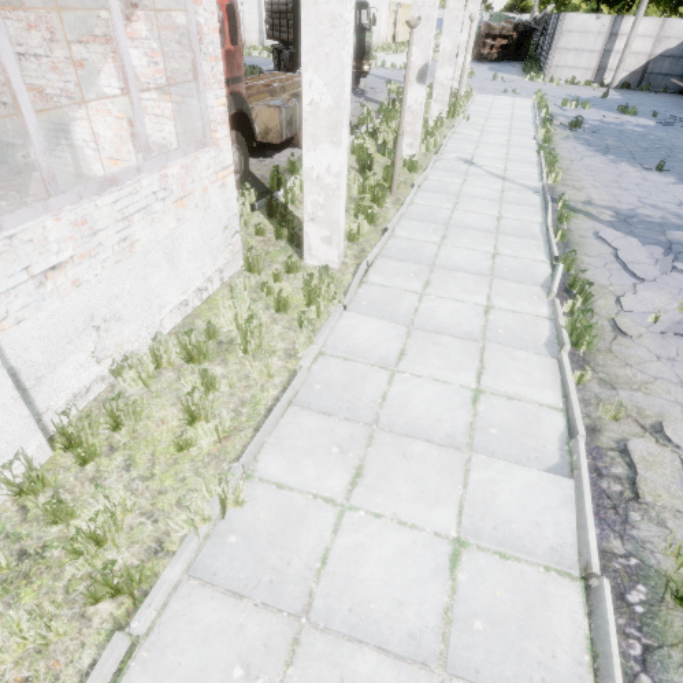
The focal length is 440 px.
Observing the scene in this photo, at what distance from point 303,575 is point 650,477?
136 inches

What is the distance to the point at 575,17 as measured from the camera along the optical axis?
29075 millimetres

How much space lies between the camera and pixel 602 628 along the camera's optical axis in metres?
3.00

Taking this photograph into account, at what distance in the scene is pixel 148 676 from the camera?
9.06 feet

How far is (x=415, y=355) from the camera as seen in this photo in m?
5.65

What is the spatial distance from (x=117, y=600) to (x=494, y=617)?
2787 mm

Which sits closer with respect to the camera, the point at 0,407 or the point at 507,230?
the point at 0,407

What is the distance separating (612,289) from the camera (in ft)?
24.0

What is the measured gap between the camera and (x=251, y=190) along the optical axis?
370 inches

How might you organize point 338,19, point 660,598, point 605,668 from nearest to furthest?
point 605,668, point 660,598, point 338,19

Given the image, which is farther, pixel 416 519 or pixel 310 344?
pixel 310 344

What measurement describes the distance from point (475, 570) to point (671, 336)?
5.00 meters

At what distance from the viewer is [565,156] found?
47.3ft

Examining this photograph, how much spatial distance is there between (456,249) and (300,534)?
6281 mm

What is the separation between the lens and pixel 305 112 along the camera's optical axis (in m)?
6.26

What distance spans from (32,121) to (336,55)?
3.69 metres

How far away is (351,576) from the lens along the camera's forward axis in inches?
131

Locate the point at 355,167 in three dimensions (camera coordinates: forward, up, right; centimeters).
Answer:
(1235, 476, 38)

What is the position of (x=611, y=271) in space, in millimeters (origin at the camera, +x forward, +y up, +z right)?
(7847, 1219, 4800)

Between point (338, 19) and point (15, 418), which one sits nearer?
point (15, 418)

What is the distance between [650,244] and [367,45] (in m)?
18.3

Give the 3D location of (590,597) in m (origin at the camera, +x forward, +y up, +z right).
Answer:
(3.24, -1.96, 1.90)

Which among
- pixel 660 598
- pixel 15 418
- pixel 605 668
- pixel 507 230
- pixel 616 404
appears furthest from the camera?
pixel 507 230
